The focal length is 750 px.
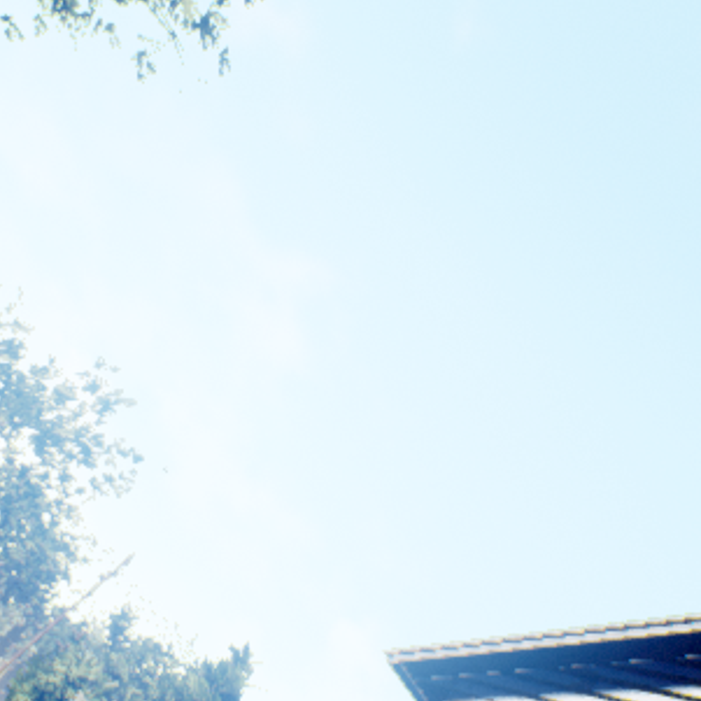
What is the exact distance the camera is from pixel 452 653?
40.7 feet

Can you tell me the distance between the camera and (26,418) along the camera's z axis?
147 feet

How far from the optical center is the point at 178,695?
2371 inches

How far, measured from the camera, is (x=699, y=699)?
393 inches

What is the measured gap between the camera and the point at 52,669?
3502 centimetres

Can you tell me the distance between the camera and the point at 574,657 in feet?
37.9
